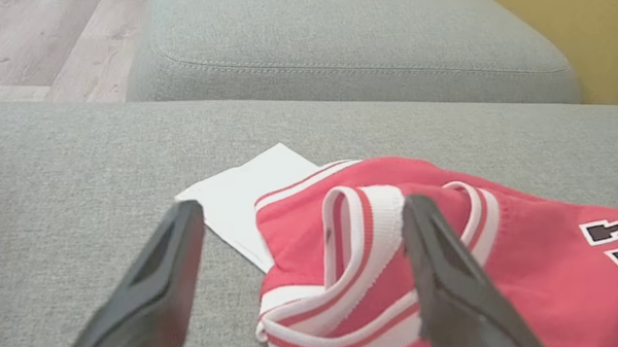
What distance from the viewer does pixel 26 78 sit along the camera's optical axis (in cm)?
117.0

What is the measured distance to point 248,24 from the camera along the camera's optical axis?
58.1 cm

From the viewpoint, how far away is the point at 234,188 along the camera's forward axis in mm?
271

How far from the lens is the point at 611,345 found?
0.582 ft

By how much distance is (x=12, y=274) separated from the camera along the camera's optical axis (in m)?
0.215

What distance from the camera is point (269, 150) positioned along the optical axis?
30.3cm

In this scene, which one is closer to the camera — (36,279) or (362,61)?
(36,279)

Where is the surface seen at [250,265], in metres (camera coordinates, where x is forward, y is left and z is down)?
(0.230, 0.027, 0.042)

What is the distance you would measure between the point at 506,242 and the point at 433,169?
0.166ft

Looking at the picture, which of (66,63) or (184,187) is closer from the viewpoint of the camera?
(184,187)

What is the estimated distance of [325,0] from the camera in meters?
0.645

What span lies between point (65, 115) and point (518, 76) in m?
0.504

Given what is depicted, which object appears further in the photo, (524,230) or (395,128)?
(395,128)

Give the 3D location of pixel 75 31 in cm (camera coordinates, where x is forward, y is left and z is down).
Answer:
(143.7, 67.7, -41.3)

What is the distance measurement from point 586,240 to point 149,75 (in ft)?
1.538

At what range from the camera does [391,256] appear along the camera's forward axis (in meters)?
0.166

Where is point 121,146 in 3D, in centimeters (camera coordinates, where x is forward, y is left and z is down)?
(31.3, 11.8, -1.7)

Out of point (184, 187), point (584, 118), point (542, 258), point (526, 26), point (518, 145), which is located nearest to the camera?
point (542, 258)

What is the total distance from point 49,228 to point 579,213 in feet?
0.816

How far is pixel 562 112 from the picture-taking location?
422 millimetres

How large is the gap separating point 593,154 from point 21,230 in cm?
35.5

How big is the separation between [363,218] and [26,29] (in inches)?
61.60

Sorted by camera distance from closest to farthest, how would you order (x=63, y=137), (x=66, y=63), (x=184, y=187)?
1. (x=184, y=187)
2. (x=63, y=137)
3. (x=66, y=63)
